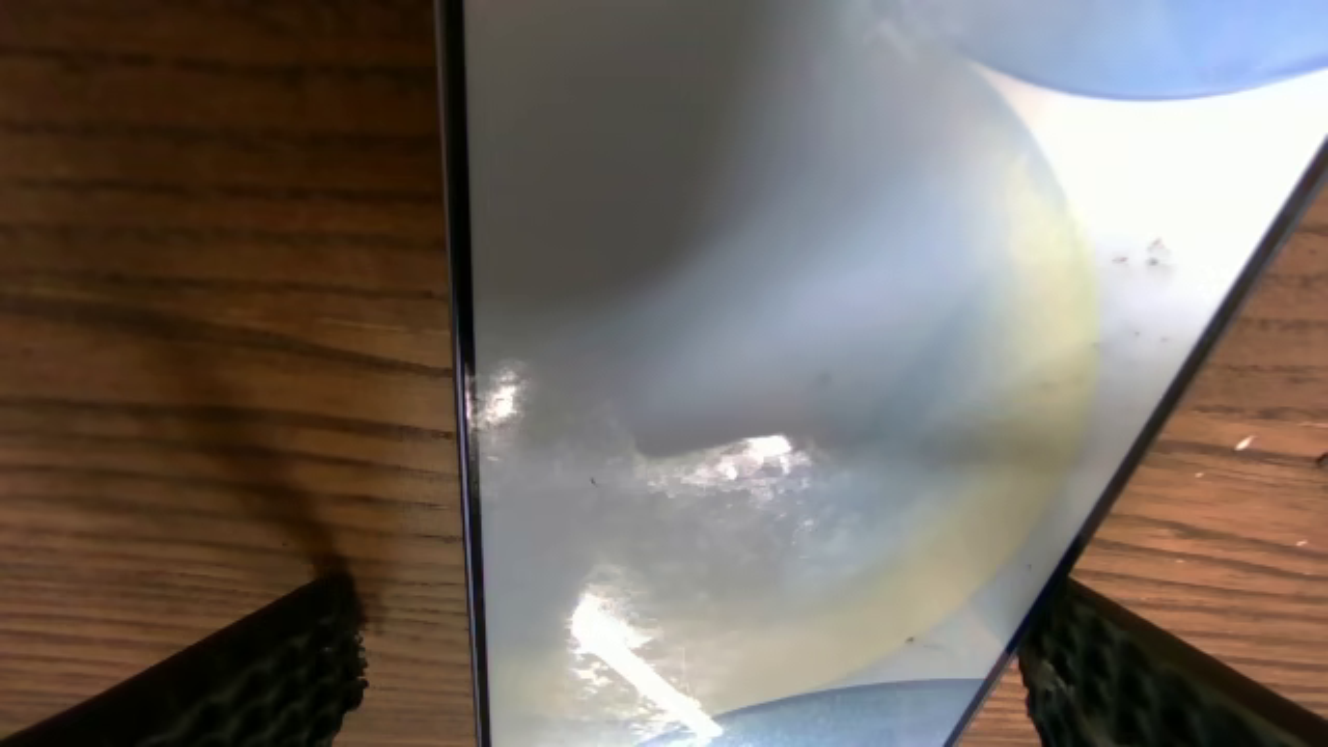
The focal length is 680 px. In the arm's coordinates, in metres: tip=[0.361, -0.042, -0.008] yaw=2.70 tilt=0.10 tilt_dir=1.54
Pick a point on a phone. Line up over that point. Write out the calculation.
Phone: pixel (864, 237)
Spot straight below the gripper: (658, 598)
Offset right in the picture ≈ 0.021 m
Offset up in the picture ≈ 0.054 m
Picture right, in the arm's axes = (cos(yaw), sin(yaw)) = (cos(2.70), sin(2.70)) = (-0.904, 0.427)
Picture up, in the arm's axes = (-sin(yaw), cos(yaw)) = (-0.427, -0.904)
Move = offset right × picture right + offset up × picture up = 0.021 × (-0.904, 0.427) + 0.054 × (-0.427, -0.904) = (-0.042, -0.040) m
Target = tip + move = (0.361, -0.042) + (-0.042, -0.040) = (0.319, -0.082) m
Length of the move = √((-0.042)² + (-0.040)²) = 0.058 m
Lined up before the move (within 0.02 m)? 0.058 ≥ 0.02, so no
